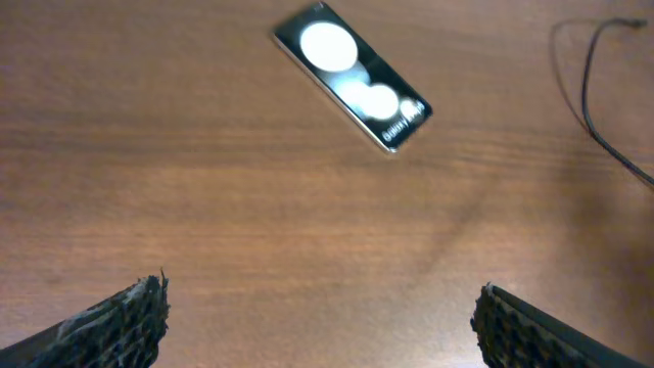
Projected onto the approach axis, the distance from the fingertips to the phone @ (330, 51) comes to 28.0 centimetres.
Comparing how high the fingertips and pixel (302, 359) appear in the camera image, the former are higher.
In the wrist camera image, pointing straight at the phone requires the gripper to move up.
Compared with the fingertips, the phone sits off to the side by 0.3 centimetres right.
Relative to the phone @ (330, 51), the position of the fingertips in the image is lower.
